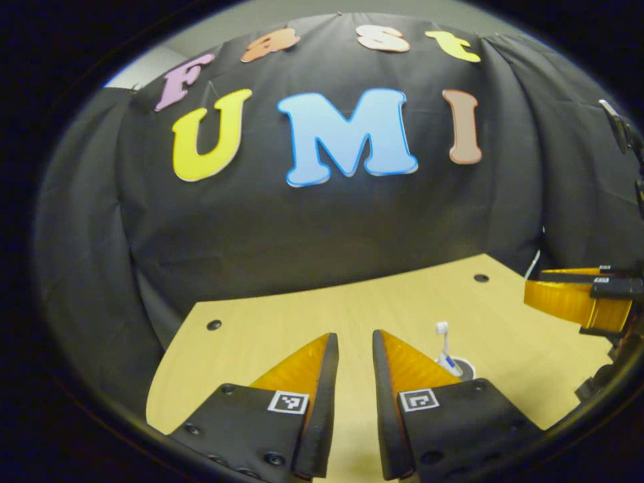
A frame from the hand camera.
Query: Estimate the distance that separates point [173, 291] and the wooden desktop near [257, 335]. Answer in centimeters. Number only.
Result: 53.0
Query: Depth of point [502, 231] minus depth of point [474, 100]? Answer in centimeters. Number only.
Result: 21.6
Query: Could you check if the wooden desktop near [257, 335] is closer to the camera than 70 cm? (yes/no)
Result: Yes
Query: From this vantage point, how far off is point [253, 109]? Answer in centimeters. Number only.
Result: 47.3
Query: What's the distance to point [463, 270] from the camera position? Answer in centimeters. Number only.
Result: 56.4
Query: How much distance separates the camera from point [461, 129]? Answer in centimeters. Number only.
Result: 44.3
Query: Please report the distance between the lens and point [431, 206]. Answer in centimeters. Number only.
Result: 58.4
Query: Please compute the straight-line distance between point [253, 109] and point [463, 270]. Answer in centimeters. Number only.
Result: 84.8
